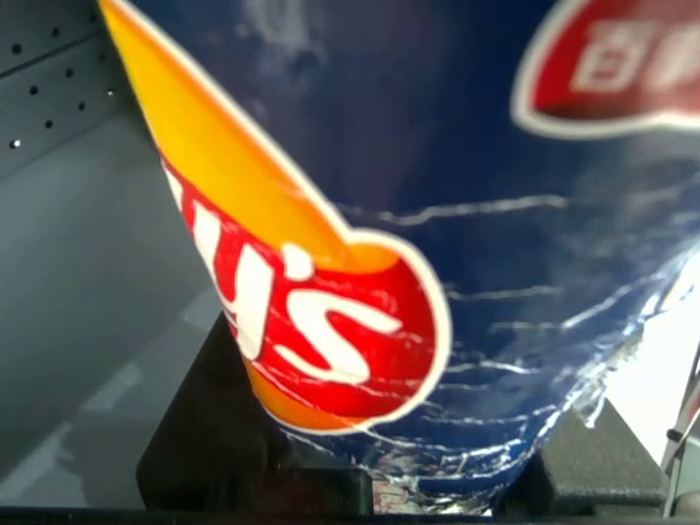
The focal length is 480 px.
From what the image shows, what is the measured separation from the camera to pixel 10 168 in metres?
0.283

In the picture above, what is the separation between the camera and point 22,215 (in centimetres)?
28.5

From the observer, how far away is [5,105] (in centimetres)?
26.5

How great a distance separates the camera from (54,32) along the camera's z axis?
0.888ft

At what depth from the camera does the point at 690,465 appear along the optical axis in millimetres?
384

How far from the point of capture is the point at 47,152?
299 mm

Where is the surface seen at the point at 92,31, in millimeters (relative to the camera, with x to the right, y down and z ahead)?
(-159, -142, 288)

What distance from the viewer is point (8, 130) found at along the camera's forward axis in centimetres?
27.2

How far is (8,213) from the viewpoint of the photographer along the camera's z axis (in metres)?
0.281

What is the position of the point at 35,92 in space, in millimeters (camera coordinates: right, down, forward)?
(-189, -102, 278)

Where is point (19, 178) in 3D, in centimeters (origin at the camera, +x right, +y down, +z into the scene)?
(-20.7, -5.3, 28.9)

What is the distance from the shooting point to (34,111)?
28.1 cm
